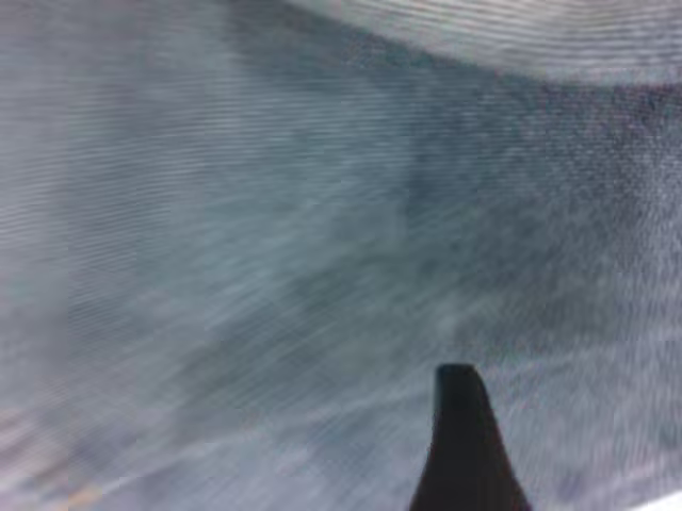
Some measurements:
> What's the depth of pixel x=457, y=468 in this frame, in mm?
Approximately 90 mm
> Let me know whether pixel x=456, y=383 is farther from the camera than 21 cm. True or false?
False
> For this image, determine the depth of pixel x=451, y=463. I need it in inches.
Approximately 3.6 in
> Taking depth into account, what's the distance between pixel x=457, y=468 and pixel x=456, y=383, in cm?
Approximately 2.7 cm
